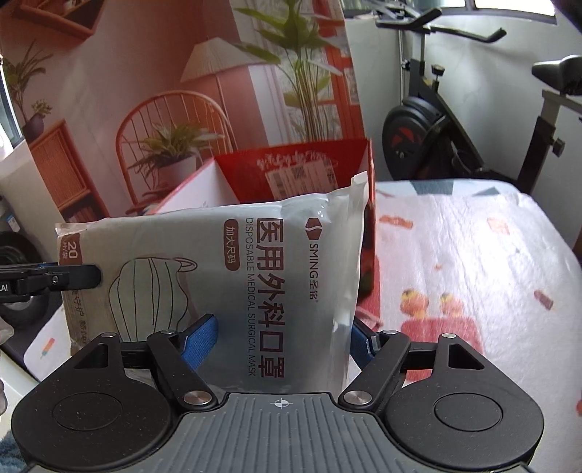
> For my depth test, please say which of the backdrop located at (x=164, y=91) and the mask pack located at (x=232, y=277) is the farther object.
The backdrop.
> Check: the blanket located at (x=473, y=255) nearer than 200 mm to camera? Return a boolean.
False
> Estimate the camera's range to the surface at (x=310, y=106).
873 mm.
